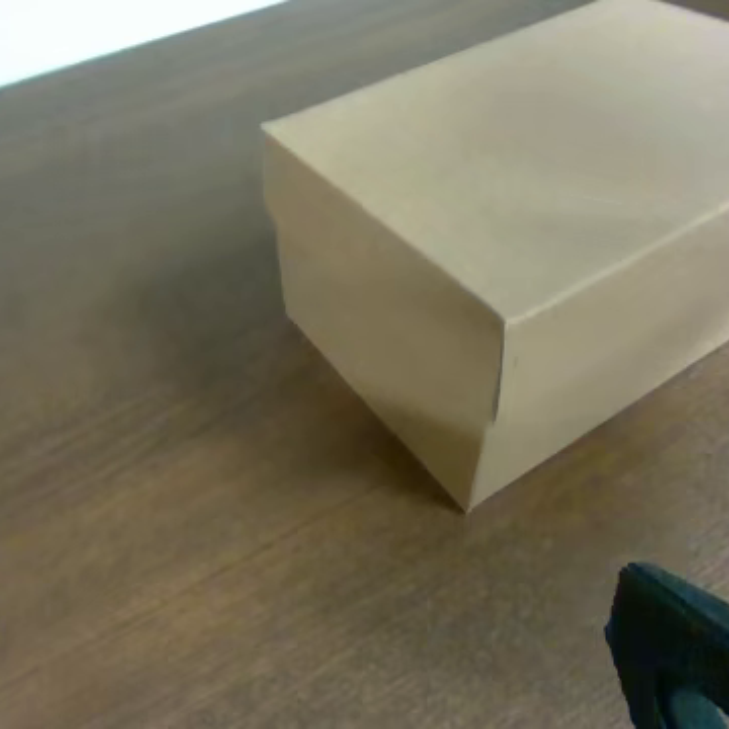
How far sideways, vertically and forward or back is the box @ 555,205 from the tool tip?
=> 0.080 m right, 0.028 m up, 0.133 m forward
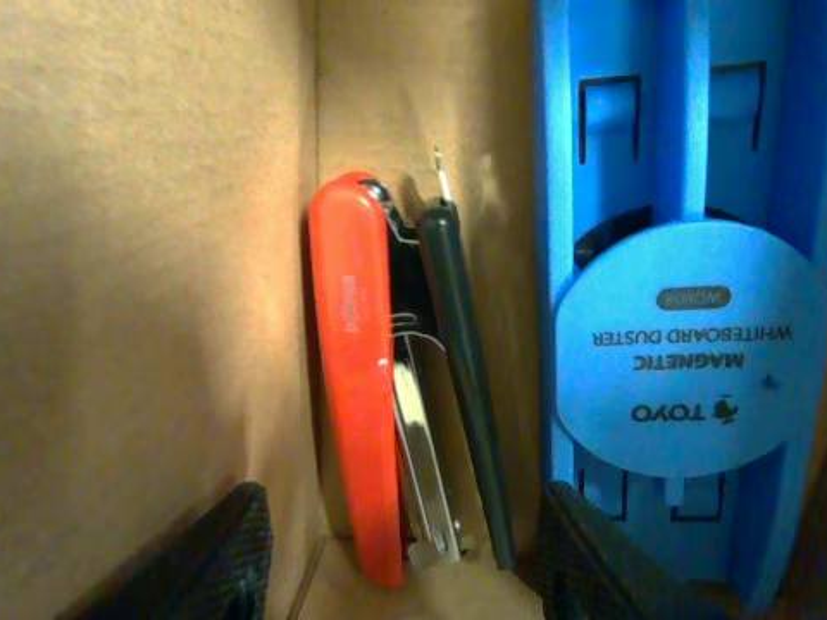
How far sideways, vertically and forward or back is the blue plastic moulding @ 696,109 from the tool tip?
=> 0.050 m right, 0.061 m up, 0.030 m forward
